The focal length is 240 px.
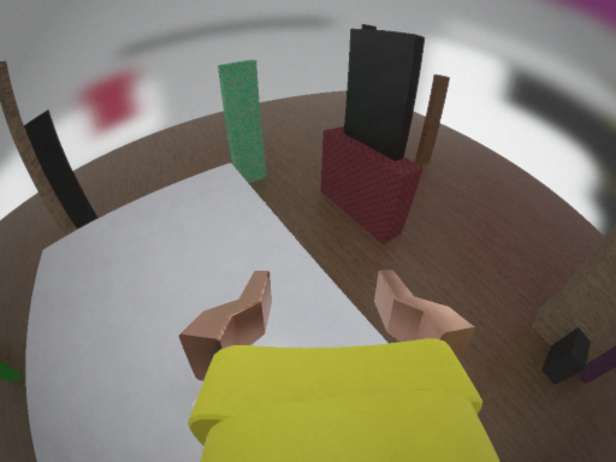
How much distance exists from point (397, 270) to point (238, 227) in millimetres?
1222

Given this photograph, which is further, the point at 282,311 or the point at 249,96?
the point at 249,96

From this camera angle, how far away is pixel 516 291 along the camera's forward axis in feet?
4.219

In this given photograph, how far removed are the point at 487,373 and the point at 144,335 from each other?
5.067 ft

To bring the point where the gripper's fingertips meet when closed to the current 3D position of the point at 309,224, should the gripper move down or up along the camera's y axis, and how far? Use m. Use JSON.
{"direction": "up", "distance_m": 0.081}

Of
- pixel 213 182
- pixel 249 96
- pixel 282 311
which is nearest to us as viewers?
pixel 282 311

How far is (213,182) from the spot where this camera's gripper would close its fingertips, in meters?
0.631

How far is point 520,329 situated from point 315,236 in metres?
1.599

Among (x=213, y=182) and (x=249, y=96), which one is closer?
(x=213, y=182)

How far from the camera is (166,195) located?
2.063ft

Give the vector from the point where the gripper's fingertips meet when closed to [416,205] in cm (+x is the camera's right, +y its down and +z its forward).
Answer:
(93.5, -25.7, 182.8)

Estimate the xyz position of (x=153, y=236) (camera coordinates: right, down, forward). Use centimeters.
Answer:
(-37.5, 1.3, 51.0)

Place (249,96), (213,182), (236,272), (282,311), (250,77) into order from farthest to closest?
(249,96) > (250,77) > (213,182) > (236,272) > (282,311)

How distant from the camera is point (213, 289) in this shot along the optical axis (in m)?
0.416

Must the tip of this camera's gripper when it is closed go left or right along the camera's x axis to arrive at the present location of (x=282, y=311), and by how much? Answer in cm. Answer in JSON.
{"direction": "left", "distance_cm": 5.2}

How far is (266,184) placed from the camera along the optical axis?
215.0 centimetres

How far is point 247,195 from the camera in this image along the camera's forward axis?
61.9 cm

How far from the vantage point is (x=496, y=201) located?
2.065m

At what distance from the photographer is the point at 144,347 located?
321 mm

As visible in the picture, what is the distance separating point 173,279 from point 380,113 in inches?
53.09

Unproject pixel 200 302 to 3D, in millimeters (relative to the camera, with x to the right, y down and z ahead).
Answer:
(-193, 128, 394)

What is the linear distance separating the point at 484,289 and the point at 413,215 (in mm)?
820

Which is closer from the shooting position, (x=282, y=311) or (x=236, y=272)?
(x=282, y=311)

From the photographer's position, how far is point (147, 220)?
550 mm

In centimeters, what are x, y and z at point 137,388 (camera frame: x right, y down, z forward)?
(-27.4, 25.3, 26.7)

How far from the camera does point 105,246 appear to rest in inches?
18.97

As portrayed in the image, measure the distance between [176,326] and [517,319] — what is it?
6.125 feet
